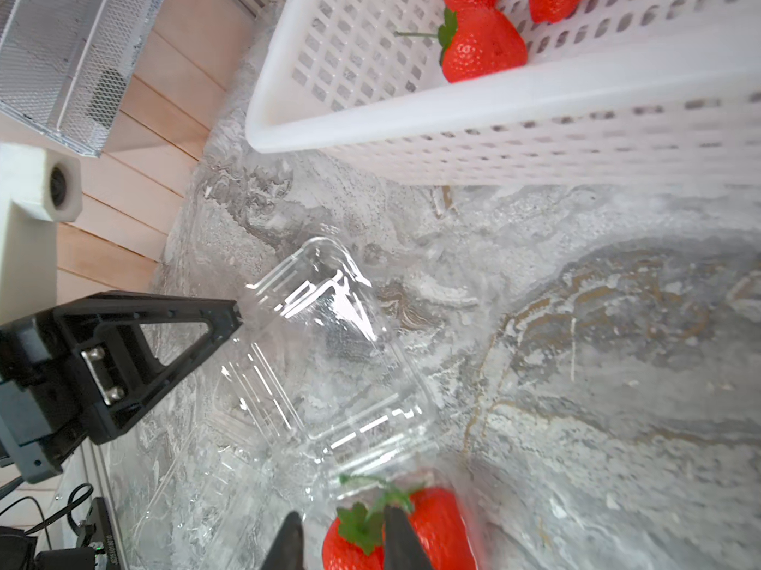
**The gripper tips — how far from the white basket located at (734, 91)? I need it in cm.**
13.3 cm

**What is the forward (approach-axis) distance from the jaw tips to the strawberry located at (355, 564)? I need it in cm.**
3.7 cm

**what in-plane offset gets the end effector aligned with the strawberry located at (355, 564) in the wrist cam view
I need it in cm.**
0.3 cm right and 7.2 cm down

